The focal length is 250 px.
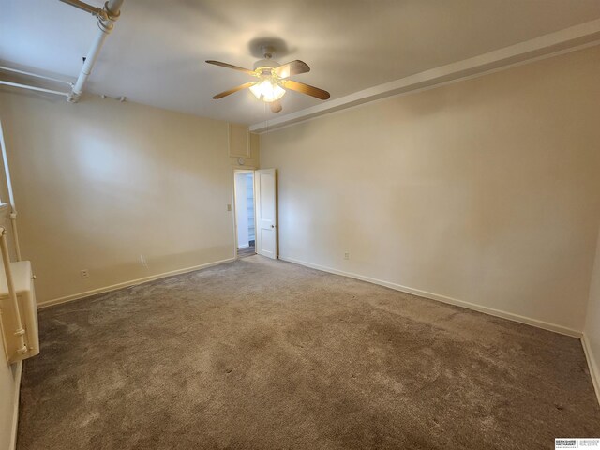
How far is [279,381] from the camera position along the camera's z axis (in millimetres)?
2006

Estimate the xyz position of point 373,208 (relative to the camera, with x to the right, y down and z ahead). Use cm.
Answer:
(117, -26, 398)

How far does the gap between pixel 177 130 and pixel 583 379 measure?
5808mm

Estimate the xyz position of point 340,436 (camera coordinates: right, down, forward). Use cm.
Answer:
(25, 131, 155)

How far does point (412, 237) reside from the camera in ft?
11.8

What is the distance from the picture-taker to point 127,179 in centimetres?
392

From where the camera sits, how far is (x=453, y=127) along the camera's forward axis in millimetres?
3121

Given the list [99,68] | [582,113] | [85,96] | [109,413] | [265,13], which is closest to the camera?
[109,413]

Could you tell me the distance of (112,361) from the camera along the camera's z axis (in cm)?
224

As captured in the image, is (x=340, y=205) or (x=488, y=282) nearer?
(x=488, y=282)

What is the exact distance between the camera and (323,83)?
11.0 feet

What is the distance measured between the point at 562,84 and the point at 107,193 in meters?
5.66

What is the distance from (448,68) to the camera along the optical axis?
9.44 feet

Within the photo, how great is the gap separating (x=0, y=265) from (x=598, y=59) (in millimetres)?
5202

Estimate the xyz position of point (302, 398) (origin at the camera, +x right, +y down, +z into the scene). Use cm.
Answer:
(2, 127, 183)

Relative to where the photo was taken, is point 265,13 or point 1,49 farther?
point 1,49

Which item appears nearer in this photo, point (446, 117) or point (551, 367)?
point (551, 367)

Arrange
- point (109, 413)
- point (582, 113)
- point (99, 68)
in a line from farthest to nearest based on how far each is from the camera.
point (99, 68) > point (582, 113) > point (109, 413)

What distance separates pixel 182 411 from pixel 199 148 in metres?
4.17

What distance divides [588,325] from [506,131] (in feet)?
6.84

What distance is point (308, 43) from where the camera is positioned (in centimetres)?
243

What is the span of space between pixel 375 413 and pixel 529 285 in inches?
92.9

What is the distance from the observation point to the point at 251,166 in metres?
5.67
